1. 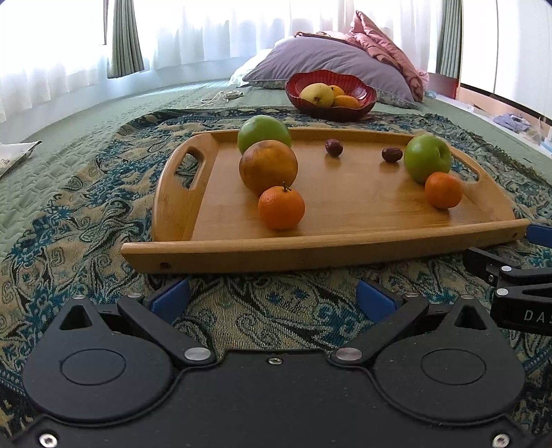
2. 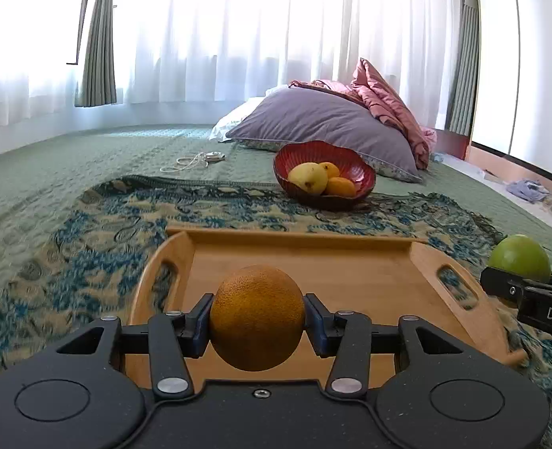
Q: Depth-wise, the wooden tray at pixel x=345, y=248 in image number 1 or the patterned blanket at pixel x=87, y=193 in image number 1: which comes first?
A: the wooden tray
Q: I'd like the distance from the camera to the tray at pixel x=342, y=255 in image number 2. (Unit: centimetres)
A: 38.3 centimetres
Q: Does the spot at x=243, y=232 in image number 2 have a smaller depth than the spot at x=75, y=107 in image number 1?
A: yep
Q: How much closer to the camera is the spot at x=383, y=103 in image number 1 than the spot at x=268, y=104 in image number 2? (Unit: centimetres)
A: 23.3 centimetres
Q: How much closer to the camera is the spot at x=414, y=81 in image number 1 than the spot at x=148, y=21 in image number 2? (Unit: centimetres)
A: 42.9 centimetres
